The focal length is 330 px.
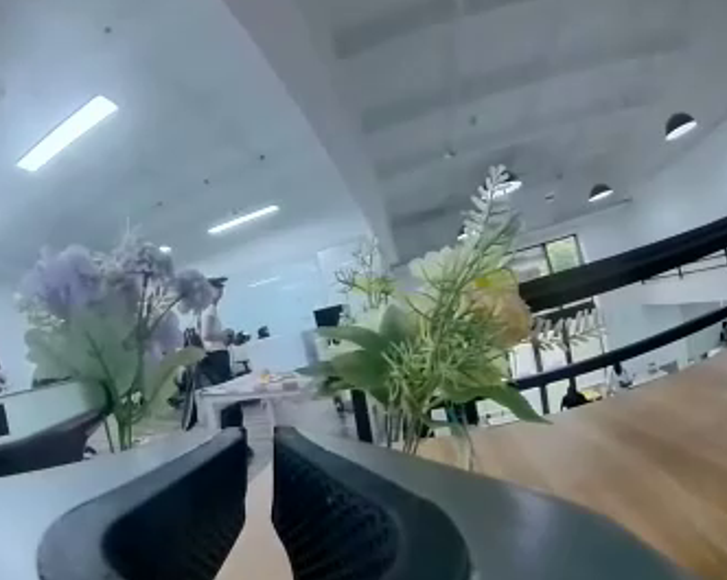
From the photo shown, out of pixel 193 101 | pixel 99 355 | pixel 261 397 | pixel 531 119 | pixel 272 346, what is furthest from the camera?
pixel 531 119

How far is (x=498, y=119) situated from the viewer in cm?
448.5

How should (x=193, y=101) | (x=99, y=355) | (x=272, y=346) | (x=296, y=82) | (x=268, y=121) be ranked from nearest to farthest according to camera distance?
(x=99, y=355), (x=296, y=82), (x=272, y=346), (x=193, y=101), (x=268, y=121)

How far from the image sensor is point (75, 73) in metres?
1.778

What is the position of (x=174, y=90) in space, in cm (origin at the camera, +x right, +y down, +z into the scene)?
(-175.8, -200.1, 254.2)

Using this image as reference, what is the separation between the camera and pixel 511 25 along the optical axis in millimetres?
3015

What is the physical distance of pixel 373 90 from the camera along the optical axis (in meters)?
3.479

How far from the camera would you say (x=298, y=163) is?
15.069 ft

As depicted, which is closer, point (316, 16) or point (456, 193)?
point (316, 16)

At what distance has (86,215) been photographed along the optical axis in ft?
12.168

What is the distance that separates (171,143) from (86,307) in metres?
4.064

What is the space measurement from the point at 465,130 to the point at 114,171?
4.845 meters

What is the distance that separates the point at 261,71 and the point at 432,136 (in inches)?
102.73

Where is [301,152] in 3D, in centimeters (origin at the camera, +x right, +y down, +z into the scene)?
(-80.5, -194.3, 436.4)

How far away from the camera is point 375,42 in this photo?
9.351 ft

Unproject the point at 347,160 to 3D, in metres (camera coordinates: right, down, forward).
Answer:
(-0.091, -0.952, 2.370)

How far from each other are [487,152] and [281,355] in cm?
479.6

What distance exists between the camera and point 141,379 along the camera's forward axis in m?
0.201

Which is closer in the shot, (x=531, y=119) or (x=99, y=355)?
(x=99, y=355)

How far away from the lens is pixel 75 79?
183.8 centimetres

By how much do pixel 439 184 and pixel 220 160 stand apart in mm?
3703

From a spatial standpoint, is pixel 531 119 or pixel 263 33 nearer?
pixel 263 33

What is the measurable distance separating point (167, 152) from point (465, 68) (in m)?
3.731
